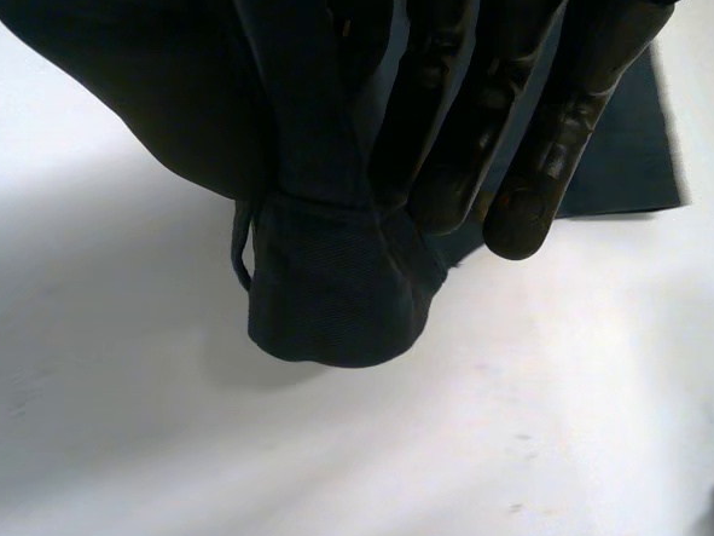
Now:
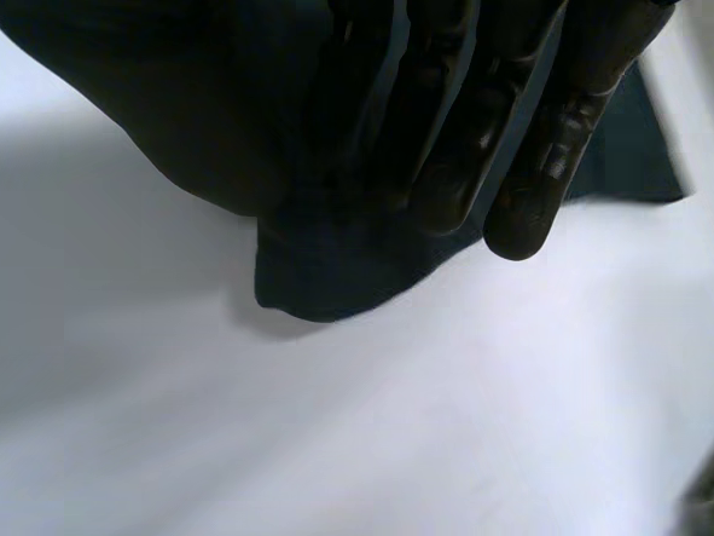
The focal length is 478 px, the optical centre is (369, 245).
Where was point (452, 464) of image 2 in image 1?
[494, 418]
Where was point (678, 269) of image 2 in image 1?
out of view
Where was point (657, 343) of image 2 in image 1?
[695, 346]
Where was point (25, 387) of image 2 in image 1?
[192, 311]
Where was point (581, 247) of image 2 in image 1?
[620, 252]
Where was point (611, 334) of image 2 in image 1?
[647, 332]
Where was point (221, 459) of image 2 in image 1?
[317, 382]
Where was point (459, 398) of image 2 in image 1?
[502, 366]
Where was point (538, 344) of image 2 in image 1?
[575, 331]
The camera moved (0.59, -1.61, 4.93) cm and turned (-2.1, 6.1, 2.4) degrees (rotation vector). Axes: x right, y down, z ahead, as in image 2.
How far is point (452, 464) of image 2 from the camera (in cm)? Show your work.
Match in image 1: (494, 418)
Lens distortion: small
Corrected for the turn = (494, 418) rotated by (2.1, -6.1, -2.4) degrees = (446, 391)
Parallax in y = 391 - 464 = -73 px
Pixels from centre = 391 - 245 = 146 px
Depth = (focal length * move down - pixels from centre * move ahead) / parallax = (478 * (-1.61) - 146 * 4.93) / (-73) = (-769.58 - 719.78) / (-73) = -1489.36 / (-73) = 20.4 cm
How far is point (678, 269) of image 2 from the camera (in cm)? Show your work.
Match in image 1: out of view, so can't triangulate
Depth ~ 38.9 cm
